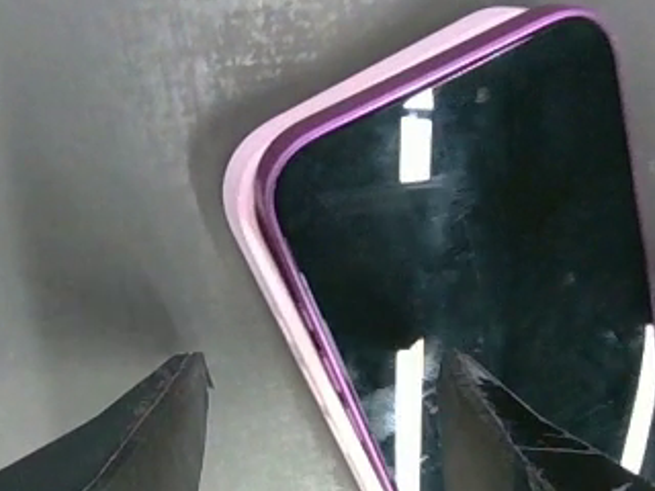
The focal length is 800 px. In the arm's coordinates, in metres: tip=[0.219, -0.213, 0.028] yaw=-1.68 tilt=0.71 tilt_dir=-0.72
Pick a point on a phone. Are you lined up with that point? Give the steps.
Phone: at (437, 207)
Where the gripper would land, going straight down: (317, 373)
Error right in the picture ≈ 0.022 m
Error up in the picture ≈ 0.031 m
Picture right, in the arm's axes = (cos(yaw), sin(yaw)) = (cos(-1.68), sin(-1.68)) = (-0.109, -0.994)
Picture up, in the arm's axes = (-sin(yaw), cos(yaw)) = (0.994, -0.109)
Move = error right · picture right + error up · picture up = 0.022 · (-0.109, -0.994) + 0.031 · (0.994, -0.109) = (0.028, -0.025) m
Goal = tip + move = (0.219, -0.213) + (0.028, -0.025) = (0.247, -0.238) m
Distance to move = √(0.028² + (-0.025)²) = 0.038 m
Lined up (within 0.02 m)? 0.038 ≥ 0.02, so no
